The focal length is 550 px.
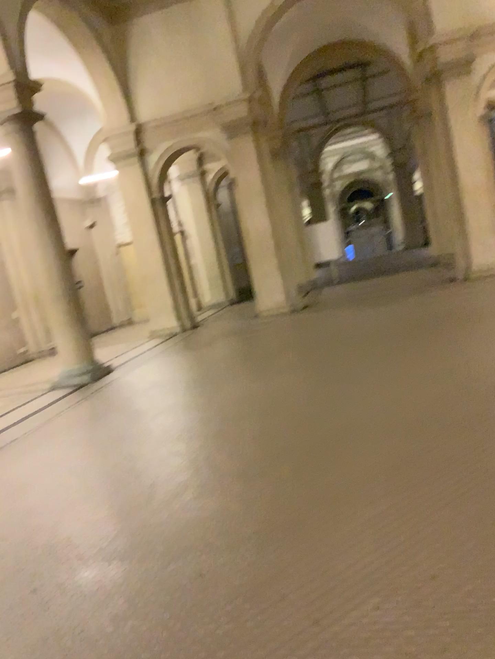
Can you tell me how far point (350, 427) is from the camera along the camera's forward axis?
166 inches

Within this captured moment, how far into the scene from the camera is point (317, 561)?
8.36 feet

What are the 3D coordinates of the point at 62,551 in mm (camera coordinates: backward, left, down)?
(-3195, 1074, 1333)

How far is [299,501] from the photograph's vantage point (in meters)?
3.18

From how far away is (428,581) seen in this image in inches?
88.3

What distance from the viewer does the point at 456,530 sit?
2.58 m

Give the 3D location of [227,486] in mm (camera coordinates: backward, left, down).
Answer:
(-3607, 127, 1081)

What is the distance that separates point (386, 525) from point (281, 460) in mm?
1205

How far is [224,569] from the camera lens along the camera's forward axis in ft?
8.68

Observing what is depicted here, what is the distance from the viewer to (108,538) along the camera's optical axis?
3.22m

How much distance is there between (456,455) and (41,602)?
2.45 m

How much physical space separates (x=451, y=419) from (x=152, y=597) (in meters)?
2.43

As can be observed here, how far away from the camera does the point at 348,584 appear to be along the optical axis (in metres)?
2.33

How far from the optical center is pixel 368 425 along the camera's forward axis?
165 inches

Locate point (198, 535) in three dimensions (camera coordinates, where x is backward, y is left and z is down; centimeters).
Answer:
(-303, 26, 118)
